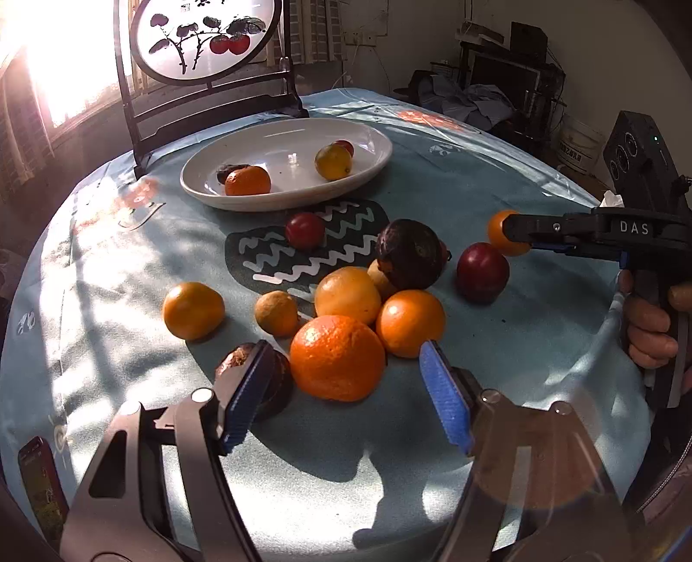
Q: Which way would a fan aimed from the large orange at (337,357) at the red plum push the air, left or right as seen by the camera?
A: Right.
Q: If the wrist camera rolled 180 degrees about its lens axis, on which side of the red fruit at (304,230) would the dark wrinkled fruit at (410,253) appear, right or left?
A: Left.
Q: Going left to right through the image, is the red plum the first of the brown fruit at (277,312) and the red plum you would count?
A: No.
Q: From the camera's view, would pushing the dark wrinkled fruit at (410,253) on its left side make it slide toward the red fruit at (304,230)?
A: No.
